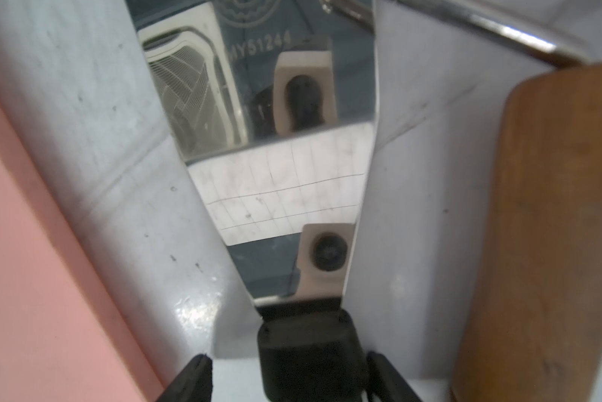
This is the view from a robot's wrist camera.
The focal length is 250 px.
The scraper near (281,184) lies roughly 7 centimetres from the fingertips.
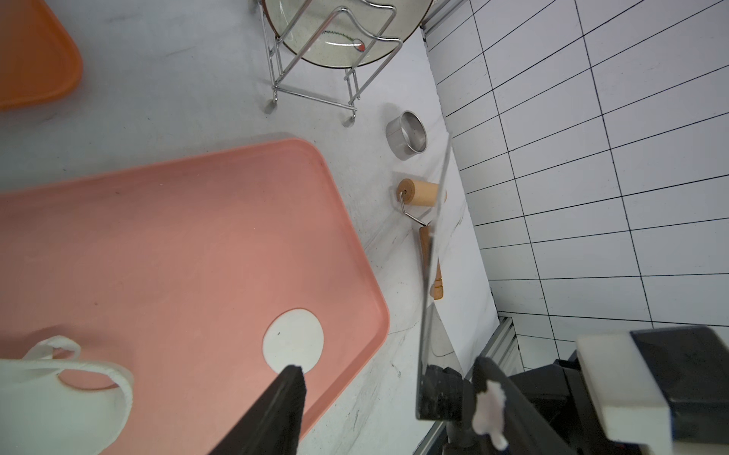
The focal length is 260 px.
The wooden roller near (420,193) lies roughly 35 centimetres from the fingertips.
